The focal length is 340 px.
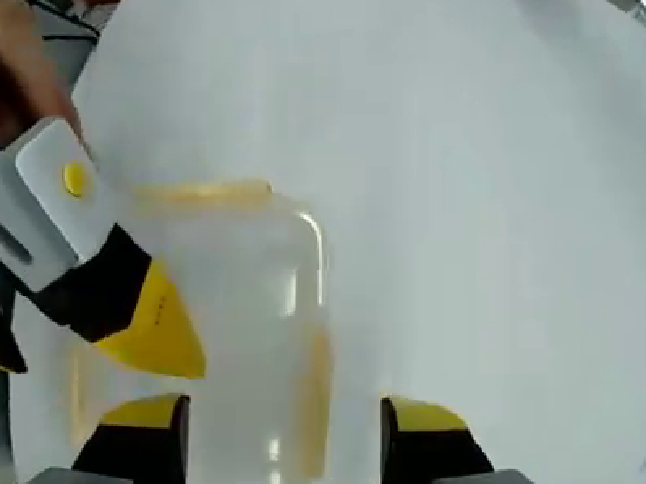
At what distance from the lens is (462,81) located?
0.250 meters

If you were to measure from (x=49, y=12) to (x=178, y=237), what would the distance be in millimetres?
305

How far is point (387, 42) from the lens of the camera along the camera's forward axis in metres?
0.256

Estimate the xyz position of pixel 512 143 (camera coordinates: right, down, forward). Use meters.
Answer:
(0.155, -0.079, 0.239)

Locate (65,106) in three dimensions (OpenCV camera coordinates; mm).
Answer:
(-68, -38, 68)

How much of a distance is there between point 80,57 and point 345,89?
282 mm

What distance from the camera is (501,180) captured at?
0.229m

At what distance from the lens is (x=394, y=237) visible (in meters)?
0.214

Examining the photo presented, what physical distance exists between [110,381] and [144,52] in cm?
27.8

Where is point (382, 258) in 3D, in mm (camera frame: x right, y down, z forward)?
(37, 10, 210)

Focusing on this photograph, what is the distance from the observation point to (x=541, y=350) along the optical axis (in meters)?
0.201

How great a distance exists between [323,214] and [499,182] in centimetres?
13.6

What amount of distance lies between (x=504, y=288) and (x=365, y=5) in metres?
0.272

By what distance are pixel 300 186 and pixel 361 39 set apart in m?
0.151

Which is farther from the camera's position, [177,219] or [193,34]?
[193,34]

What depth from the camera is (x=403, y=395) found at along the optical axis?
190mm

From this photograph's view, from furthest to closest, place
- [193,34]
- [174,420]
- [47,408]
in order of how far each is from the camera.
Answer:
[193,34], [47,408], [174,420]

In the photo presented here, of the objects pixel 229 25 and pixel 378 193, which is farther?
pixel 229 25

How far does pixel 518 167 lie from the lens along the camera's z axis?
233mm

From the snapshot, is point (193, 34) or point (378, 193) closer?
point (378, 193)

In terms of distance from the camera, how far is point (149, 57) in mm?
246

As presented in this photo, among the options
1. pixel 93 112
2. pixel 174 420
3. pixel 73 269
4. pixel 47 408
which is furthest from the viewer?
pixel 93 112

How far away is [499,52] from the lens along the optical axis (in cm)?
26.5
